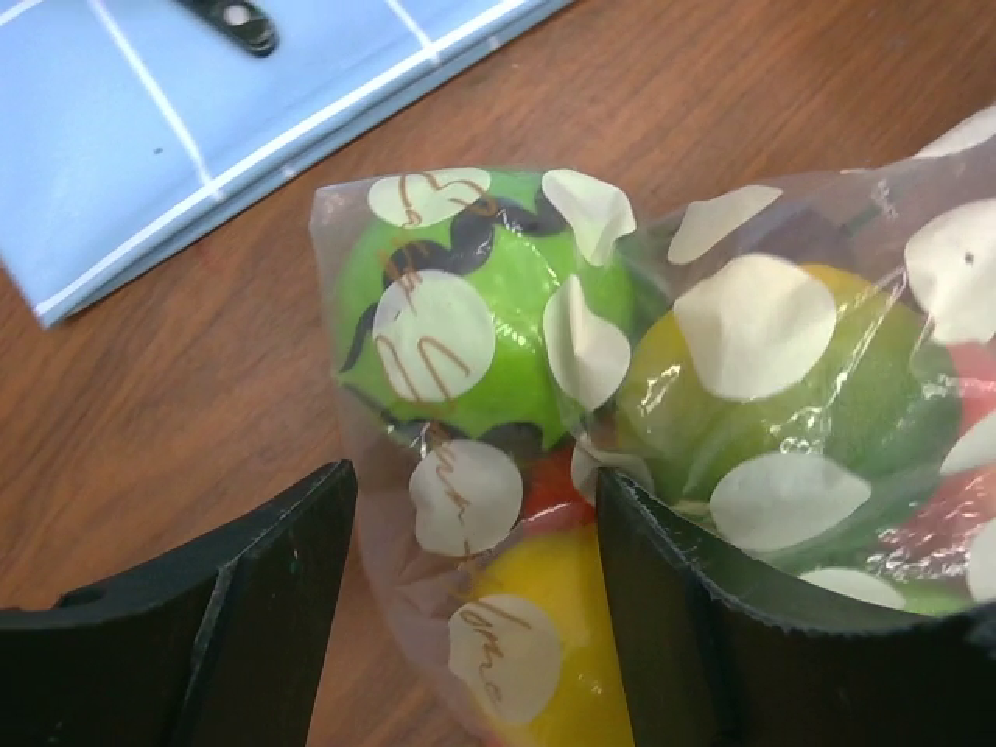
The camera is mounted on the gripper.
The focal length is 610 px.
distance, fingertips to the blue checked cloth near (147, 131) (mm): 159
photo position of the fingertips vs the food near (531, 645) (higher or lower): higher
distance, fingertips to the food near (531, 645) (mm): 40
